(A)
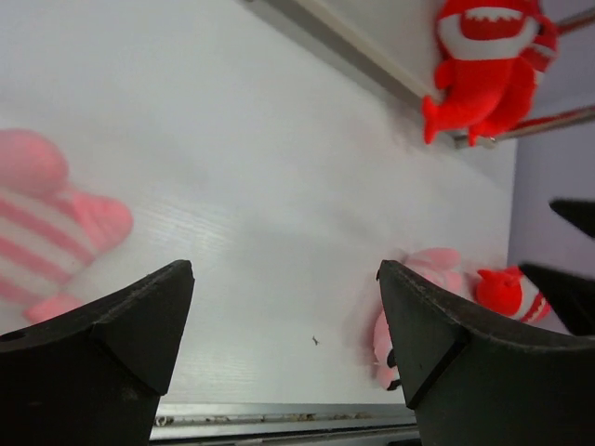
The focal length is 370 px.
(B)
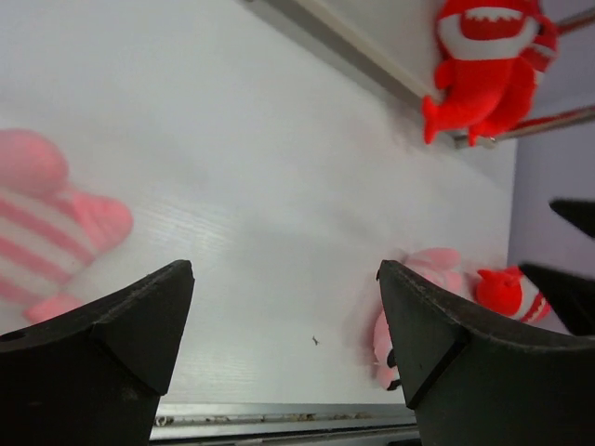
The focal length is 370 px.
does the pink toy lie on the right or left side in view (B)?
left
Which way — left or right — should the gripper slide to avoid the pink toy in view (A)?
right
